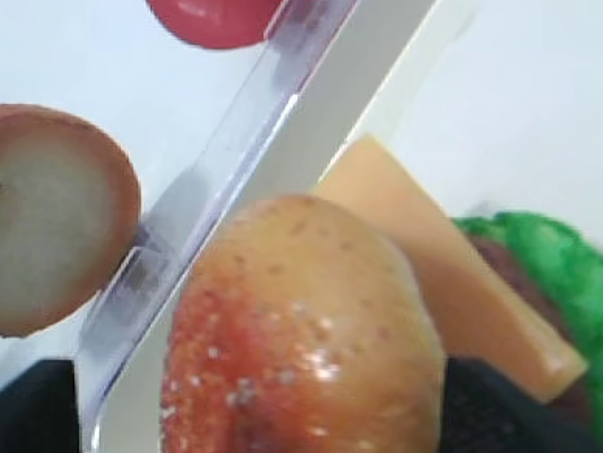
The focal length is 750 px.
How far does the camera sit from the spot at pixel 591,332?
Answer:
18.4 centimetres
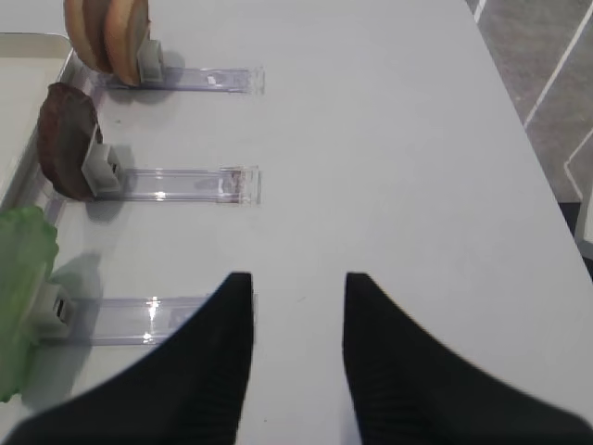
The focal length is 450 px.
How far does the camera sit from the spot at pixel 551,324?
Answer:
34.4 centimetres
